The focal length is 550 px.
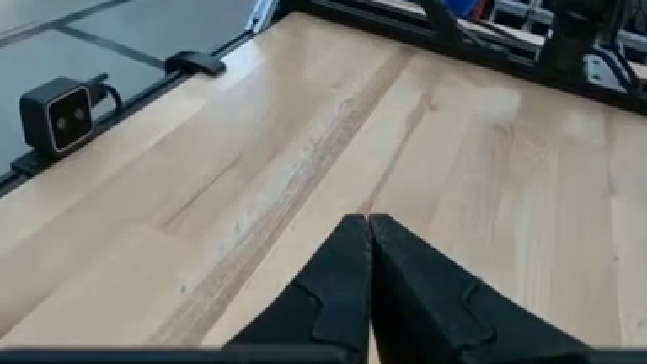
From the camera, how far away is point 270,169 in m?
0.46

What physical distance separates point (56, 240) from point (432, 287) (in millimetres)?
340

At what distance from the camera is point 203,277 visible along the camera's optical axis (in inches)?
13.84

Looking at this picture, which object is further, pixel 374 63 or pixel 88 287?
pixel 374 63

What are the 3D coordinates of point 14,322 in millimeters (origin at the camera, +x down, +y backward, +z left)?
(78, -303, 172)

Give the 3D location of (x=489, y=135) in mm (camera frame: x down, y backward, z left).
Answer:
(-48, -558, -169)

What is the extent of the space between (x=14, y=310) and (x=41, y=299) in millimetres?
15

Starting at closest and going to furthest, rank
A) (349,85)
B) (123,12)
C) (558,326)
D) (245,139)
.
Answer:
1. (558,326)
2. (245,139)
3. (349,85)
4. (123,12)

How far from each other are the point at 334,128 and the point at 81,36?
220.6cm

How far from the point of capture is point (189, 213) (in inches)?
15.59

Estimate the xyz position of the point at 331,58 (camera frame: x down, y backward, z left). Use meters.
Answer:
(-0.150, -0.650, -0.009)

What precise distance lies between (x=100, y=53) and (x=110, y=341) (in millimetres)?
2208

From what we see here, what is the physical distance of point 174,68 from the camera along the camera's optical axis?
577 millimetres

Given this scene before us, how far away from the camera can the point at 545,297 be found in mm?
388

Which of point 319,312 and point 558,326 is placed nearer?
point 319,312

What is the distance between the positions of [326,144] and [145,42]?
2.14m

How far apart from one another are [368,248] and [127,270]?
0.29 m

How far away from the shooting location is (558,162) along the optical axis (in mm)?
536

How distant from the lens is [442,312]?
0.221 ft

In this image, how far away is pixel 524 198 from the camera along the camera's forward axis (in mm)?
480

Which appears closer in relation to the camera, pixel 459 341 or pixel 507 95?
pixel 459 341

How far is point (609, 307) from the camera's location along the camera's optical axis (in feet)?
1.28

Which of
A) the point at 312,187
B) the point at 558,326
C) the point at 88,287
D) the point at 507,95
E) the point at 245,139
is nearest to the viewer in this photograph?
the point at 88,287
